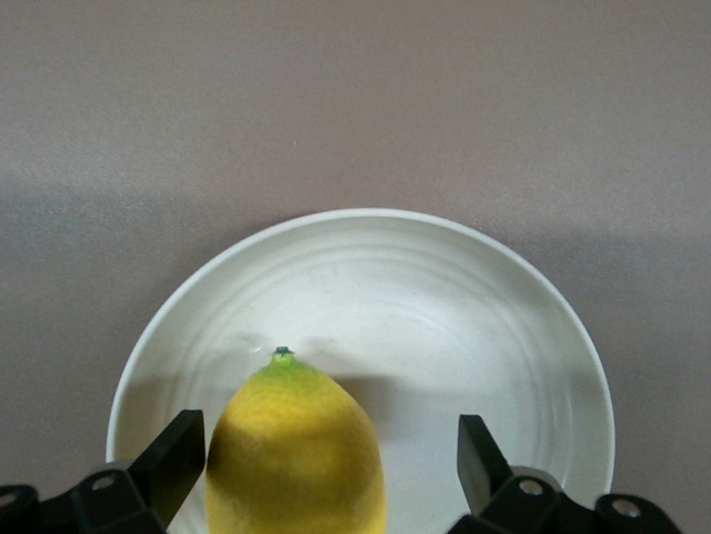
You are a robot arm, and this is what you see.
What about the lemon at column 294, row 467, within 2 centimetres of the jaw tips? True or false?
false
